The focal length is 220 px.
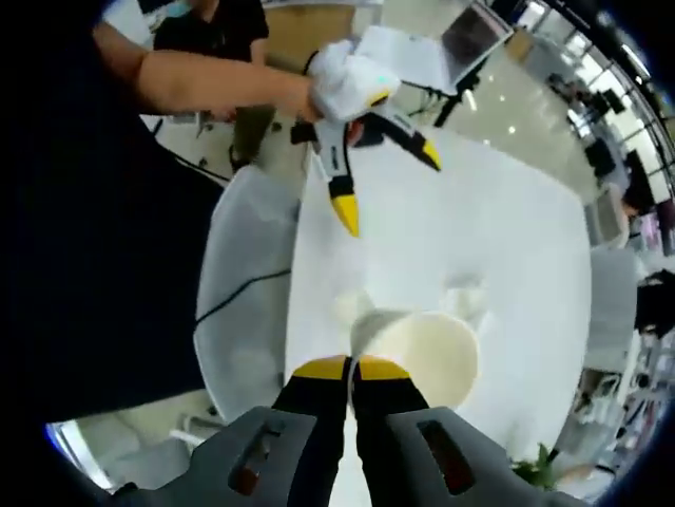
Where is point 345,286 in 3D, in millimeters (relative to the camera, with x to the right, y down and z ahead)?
(-7, 60, 450)

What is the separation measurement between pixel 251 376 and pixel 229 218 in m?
0.303

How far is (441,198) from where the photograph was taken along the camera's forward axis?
1.652ft

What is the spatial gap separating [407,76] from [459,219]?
14.89 inches

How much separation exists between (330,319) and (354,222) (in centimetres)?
26.2

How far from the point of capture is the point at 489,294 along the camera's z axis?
0.477 meters

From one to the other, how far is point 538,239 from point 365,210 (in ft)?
1.875

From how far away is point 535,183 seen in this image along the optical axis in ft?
1.840

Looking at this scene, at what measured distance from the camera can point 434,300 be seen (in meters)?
0.462

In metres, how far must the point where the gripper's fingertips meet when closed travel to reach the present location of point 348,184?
0.164

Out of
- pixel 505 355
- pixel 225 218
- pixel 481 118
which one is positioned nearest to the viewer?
pixel 225 218

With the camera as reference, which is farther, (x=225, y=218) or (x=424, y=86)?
(x=424, y=86)

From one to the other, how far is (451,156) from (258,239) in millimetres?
532

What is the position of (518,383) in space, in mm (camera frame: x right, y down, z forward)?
(510, 382, 446)

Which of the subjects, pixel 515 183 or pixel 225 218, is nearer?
pixel 225 218

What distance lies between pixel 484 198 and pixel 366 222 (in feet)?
1.144

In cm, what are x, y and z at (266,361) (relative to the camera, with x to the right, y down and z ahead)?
(-17.4, 22.1, 41.2)

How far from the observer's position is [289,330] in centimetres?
42.6

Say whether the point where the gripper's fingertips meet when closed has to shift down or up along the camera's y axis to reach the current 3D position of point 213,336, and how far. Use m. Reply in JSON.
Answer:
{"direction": "down", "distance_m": 0.073}

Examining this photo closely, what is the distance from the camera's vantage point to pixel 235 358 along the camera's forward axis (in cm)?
34.3

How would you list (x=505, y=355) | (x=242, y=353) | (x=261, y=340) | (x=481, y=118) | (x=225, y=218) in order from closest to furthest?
(x=225, y=218)
(x=242, y=353)
(x=261, y=340)
(x=505, y=355)
(x=481, y=118)

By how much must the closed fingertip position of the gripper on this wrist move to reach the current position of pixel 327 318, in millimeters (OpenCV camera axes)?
(-55, 68, 309)

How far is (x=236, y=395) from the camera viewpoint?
0.312 meters

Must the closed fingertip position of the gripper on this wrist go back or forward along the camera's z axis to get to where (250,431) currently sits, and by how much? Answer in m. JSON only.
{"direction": "back", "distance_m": 0.082}

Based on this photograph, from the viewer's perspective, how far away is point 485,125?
1698 mm

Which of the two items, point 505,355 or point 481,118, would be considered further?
point 481,118

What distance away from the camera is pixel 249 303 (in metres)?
0.375
